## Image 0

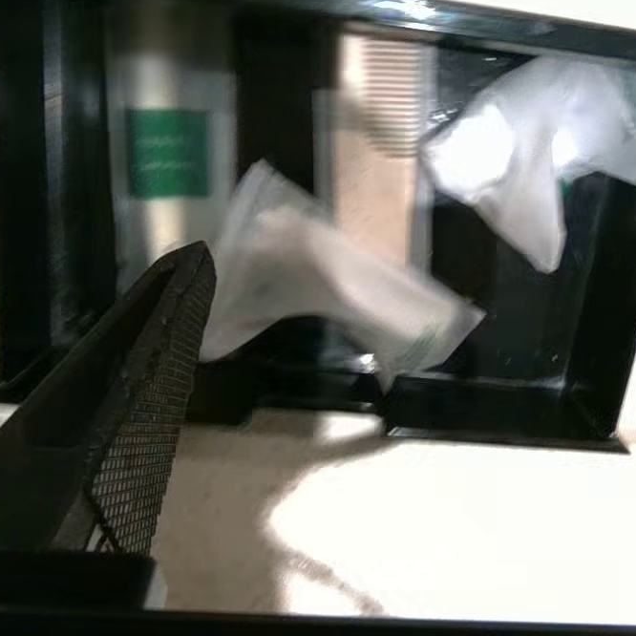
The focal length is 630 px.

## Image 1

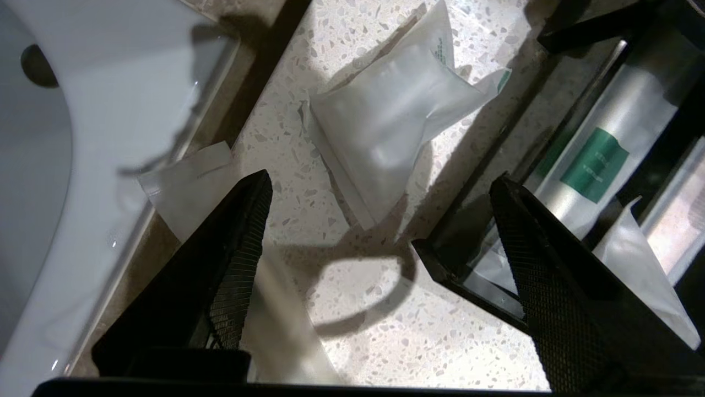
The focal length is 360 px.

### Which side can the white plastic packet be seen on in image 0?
right

